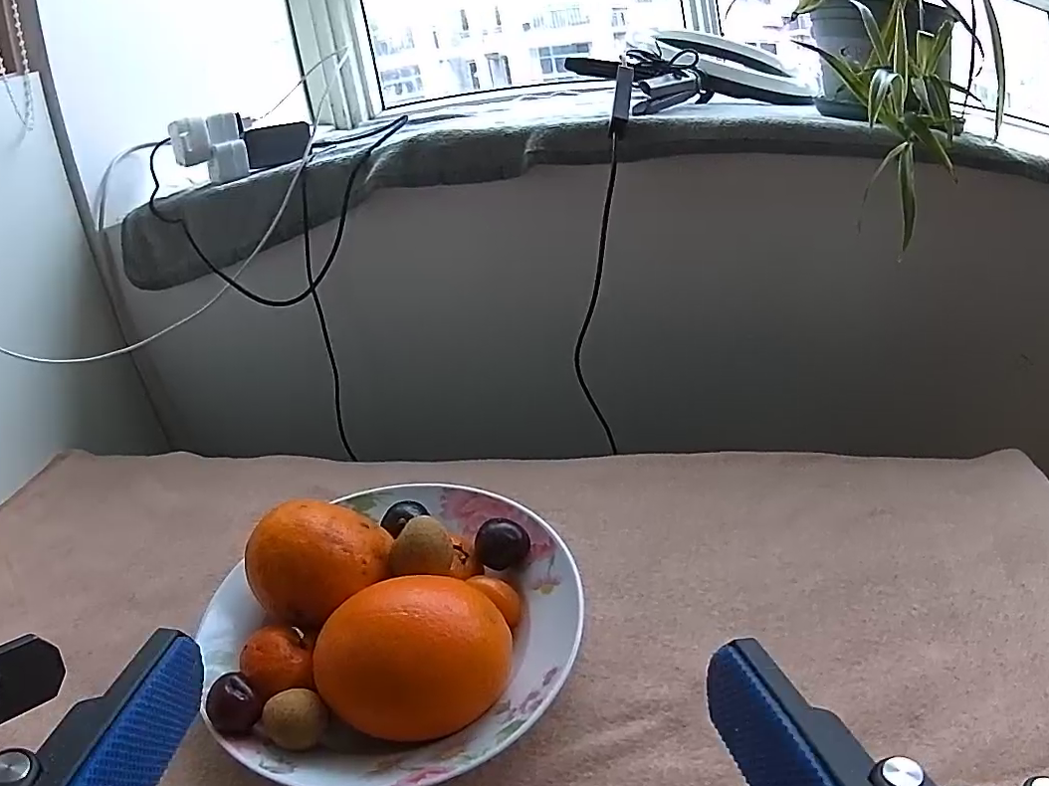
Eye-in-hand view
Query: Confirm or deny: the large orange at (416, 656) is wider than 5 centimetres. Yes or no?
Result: Yes
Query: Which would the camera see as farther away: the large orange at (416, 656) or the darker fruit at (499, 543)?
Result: The darker fruit is further away.
